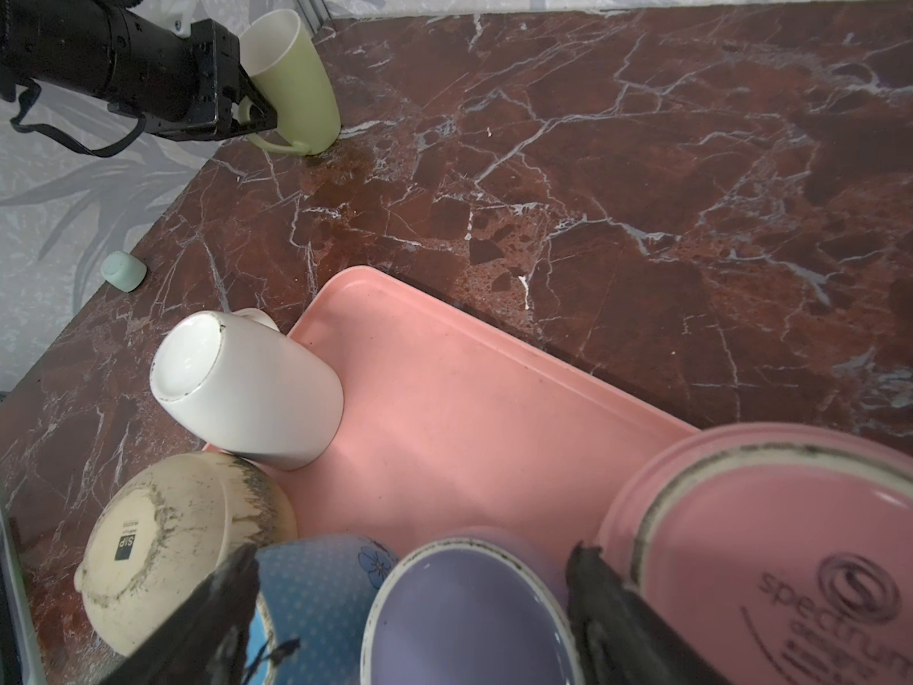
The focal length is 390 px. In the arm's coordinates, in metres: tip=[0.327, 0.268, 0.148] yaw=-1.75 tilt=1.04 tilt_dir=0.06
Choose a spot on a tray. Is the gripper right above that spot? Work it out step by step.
Tray: at (467, 414)
Where the gripper would land: (463, 571)
Gap right in the image ≈ -0.014 m
Gap up in the image ≈ 0.085 m
Image right, in the arm's axes = (cos(yaw), sin(yaw)) = (cos(-1.75), sin(-1.75)) = (-0.178, -0.984)
Image up, in the arm's axes = (-sin(yaw), cos(yaw)) = (0.984, -0.178)
Move = gap right · image right + gap up · image up = -0.014 · (-0.178, -0.984) + 0.085 · (0.984, -0.178) = (0.086, -0.001) m
New position = tip + move = (0.327, 0.268) + (0.086, -0.001) = (0.413, 0.267) m
Distance to move = √(0.086² + (-0.001)²) = 0.086 m
Lined up (within 0.02 m)? 0.086 ≥ 0.02, so no
